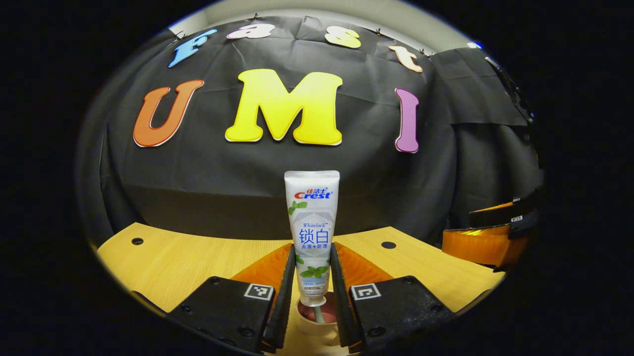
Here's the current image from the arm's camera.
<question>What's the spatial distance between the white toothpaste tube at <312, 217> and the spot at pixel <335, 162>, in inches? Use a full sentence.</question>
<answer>The segment joining the white toothpaste tube at <312, 217> and the spot at pixel <335, 162> has a length of 15.4 in.</answer>
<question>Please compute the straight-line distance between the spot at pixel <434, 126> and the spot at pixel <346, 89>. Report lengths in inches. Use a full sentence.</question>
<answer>Between the spot at pixel <434, 126> and the spot at pixel <346, 89>, the distance is 17.5 in.</answer>
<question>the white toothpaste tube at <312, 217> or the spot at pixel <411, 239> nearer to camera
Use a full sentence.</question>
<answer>Of the white toothpaste tube at <312, 217> and the spot at pixel <411, 239>, the one in front from the camera's view is the white toothpaste tube at <312, 217>.</answer>
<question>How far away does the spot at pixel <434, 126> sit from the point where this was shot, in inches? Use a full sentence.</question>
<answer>The spot at pixel <434, 126> has a depth from the camera of 20.7 in.</answer>
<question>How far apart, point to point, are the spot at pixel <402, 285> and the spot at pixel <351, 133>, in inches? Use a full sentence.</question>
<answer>The vector from the spot at pixel <402, 285> to the spot at pixel <351, 133> has a length of 19.6 in.</answer>
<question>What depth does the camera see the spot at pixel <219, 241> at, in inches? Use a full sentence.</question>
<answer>From the viewpoint of this photo, the spot at pixel <219, 241> is 15.6 in away.</answer>
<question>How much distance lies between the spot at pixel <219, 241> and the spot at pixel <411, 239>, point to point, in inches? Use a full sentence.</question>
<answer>Measured point to point, the spot at pixel <219, 241> and the spot at pixel <411, 239> are 25.4 in apart.</answer>
